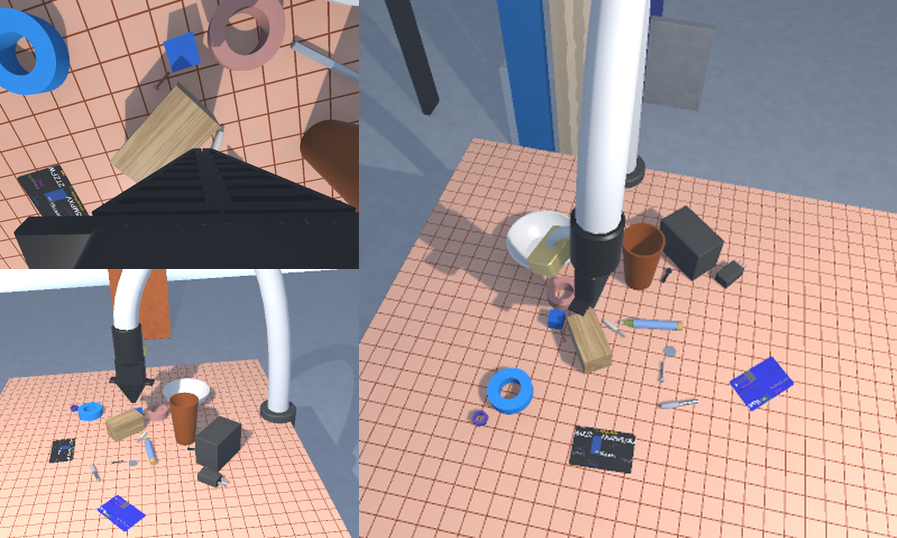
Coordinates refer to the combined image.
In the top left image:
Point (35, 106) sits seven inches from the camera.
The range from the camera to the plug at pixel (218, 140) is seven inches.
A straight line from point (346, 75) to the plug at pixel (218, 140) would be five inches long.
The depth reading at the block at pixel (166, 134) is six inches.
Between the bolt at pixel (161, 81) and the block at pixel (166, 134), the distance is two inches.
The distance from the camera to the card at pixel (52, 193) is nine inches.
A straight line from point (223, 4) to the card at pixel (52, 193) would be ten inches long.
